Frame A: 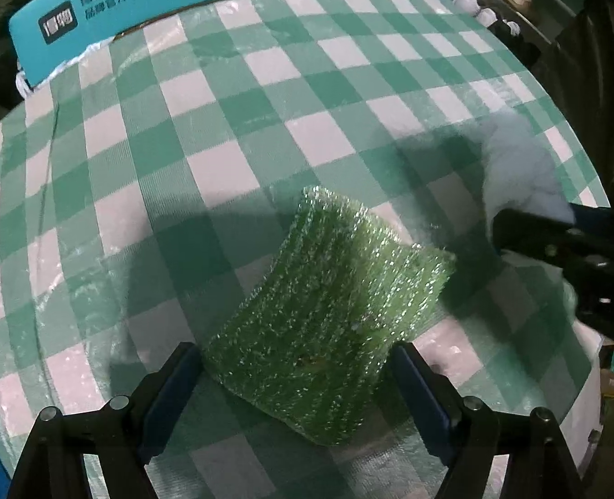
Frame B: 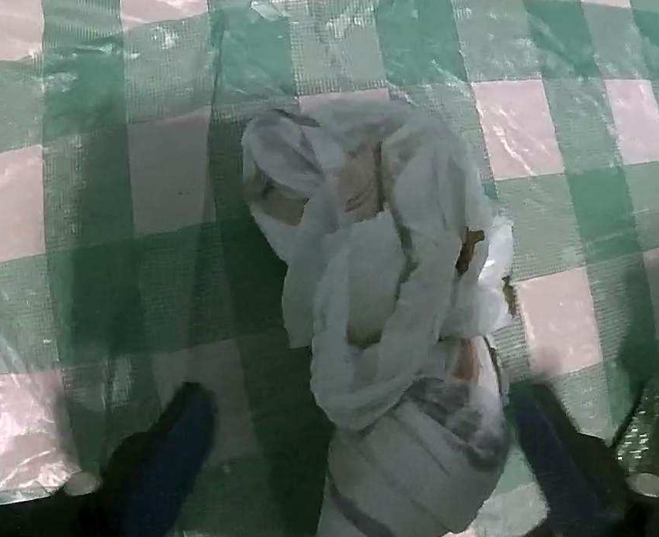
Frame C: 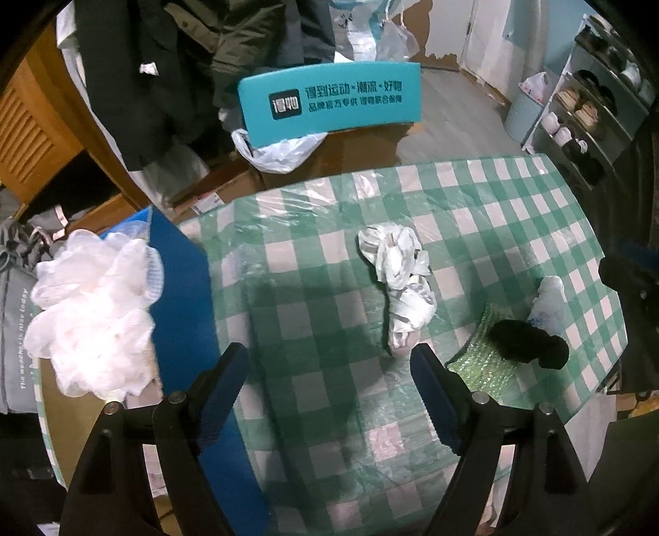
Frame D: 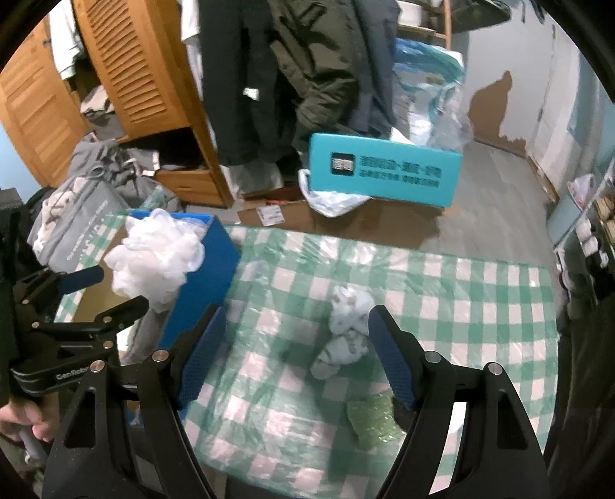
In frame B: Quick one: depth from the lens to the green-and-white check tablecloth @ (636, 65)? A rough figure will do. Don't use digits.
Fifteen centimetres
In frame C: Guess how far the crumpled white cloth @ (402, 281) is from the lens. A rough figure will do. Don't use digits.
Twenty-two centimetres
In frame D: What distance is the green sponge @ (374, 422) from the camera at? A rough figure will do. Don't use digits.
Twenty-three centimetres
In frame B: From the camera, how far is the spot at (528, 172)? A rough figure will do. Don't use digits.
Fifteen centimetres
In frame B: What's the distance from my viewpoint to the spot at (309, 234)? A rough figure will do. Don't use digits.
Ten centimetres
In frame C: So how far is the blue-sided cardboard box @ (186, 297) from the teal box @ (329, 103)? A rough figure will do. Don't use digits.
Thirty-nine centimetres
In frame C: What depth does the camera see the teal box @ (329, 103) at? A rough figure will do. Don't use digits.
Thirty-seven centimetres
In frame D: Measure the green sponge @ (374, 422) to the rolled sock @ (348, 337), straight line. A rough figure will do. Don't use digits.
Thirteen centimetres
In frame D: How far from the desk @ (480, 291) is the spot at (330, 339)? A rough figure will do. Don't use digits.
Twenty-seven centimetres
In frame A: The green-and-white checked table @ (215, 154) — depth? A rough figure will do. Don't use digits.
Fourteen centimetres
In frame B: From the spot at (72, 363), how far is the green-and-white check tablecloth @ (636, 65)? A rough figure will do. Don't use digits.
Twenty-three centimetres
